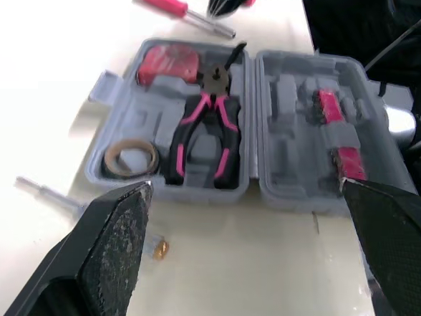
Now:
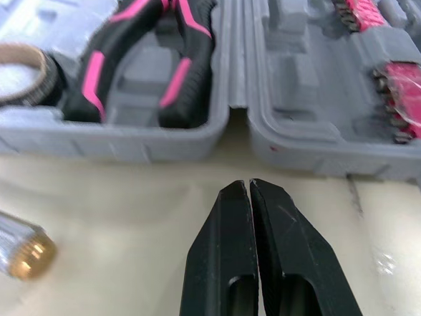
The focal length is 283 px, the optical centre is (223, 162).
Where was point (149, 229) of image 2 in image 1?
[211, 239]
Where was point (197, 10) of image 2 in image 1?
[230, 114]
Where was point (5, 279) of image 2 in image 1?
[148, 261]
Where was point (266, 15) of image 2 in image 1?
[270, 114]
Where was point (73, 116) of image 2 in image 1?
[170, 181]
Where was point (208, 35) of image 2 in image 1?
[237, 131]
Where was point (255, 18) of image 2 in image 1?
[263, 120]
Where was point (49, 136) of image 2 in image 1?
[162, 192]
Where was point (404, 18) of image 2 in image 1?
[354, 115]
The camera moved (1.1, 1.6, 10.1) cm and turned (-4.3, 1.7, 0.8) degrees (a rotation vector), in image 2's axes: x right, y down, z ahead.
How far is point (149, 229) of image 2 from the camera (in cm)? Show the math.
In image 1: (211, 239)
Lens distortion: small
Corrected for the turn = (211, 239) rotated by (4.3, -1.7, -0.8) degrees = (204, 217)
Disparity in x = 204 − 149 = 55 px
Pixels from centre = 204 − 223 = -19 px
Depth = (focal length × move right − pixels from centre × move ahead) ÷ disparity = (283 × 1.1 − (-19) × 10.1) ÷ 55 = (311.3 − (-191.9)) ÷ 55 = 503.2 ÷ 55 = 9.1 cm
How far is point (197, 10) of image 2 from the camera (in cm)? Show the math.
In image 1: (230, 114)
Lens distortion: small
Corrected for the turn = (230, 114) rotated by (4.3, -1.7, -0.8) degrees = (221, 92)
Disparity in y = 92 − 10 = 82 px
Pixels from centre = 92 − 162 = -70 px
Depth = (focal length × move down − pixels from centre × move ahead) ÷ disparity = (283 × 1.6 − (-70) × 10.1) ÷ 82 = (452.8 − (-707)) ÷ 82 = 1159.8 ÷ 82 = 14.1 cm
